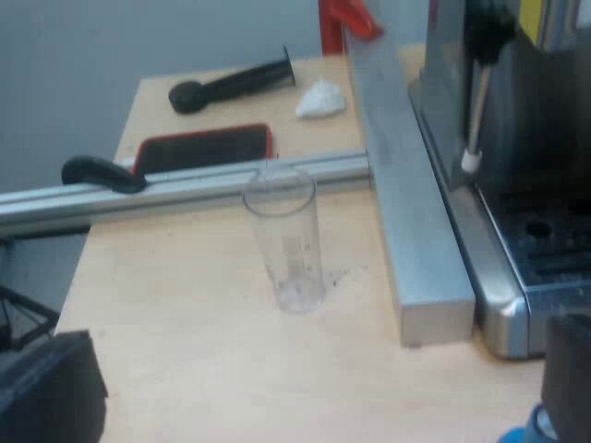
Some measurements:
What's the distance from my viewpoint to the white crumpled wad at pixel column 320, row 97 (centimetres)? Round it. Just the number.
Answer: 65
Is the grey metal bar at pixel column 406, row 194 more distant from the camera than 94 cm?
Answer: no
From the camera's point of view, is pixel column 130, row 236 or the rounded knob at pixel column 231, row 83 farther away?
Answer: rounded knob at pixel column 231, row 83
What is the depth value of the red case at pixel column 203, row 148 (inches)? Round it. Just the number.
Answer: 24
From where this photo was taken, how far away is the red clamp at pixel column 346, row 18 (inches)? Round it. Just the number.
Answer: 27
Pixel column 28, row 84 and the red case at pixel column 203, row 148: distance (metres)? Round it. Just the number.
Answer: 0.72
